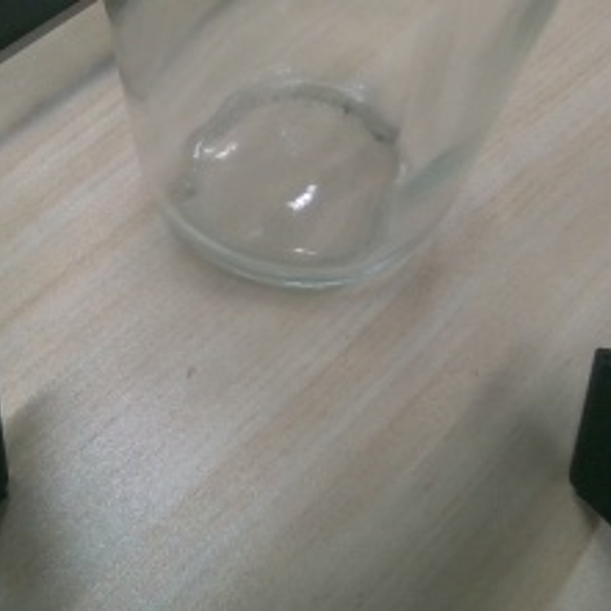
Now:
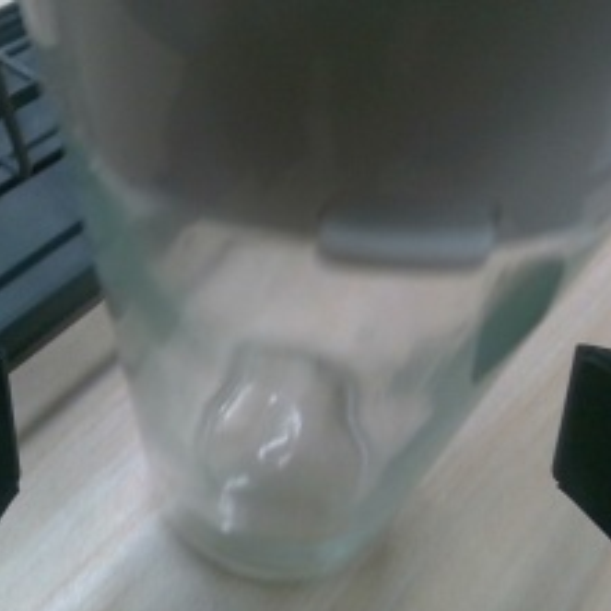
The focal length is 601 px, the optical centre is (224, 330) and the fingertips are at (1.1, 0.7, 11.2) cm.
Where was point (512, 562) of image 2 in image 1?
[591, 287]
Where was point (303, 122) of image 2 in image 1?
out of view
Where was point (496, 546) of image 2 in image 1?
[571, 269]
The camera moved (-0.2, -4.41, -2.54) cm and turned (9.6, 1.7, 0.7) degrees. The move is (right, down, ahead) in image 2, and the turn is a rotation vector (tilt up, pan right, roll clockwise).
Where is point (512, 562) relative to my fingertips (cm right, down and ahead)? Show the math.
In image 1: (591, 287)
Lens distortion: small
Without the rotation = (591, 287) rotated by (-9.6, -1.7, -0.7) degrees = (568, 384)
Shift in y = 384 - 562 = -178 px
Pixels from centre = 384 - 330 = 54 px
Depth = (focal length * move down - pixels from centre * move ahead) / shift = (601 * (-4.41) - 54 * (-2.54)) / (-178) = (-2650.41 - (-137.16)) / (-178) = -2513.25 / (-178) = 14.1 cm
Right of the camera = (x - centre x) * depth / focal length = (512 - 224) * 14.1 / 601 = 6.8 cm
Down from the camera = (y - centre y) * depth / focal length = (562 - 330) * 14.1 / 601 = 5.4 cm
Offset = (right, down, depth) - fingertips = (6.8, 5.4, 14.1) - (1.1, 0.7, 11.2) = (5.7, 4.7, 2.9) cm
If I closed now, would that point be between the fingertips? no
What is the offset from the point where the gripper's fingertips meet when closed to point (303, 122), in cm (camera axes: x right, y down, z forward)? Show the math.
In image 1: out of view, so can't triangulate
Depth by eye: about 7.8 cm
Right of the camera = (x - centre x) * depth / focal length = (303 - 224) * 7.8 / 601 = 1.0 cm
Down from the camera = (y - centre y) * depth / focal length = (122 - 330) * 7.8 / 601 = -2.7 cm
Offset = (right, down, depth) - fingertips = (1.0, -2.7, 7.8) - (1.1, 0.7, 11.2) = (-0.1, -3.4, -3.4) cm
If I closed now, would that point be between the fingertips? no
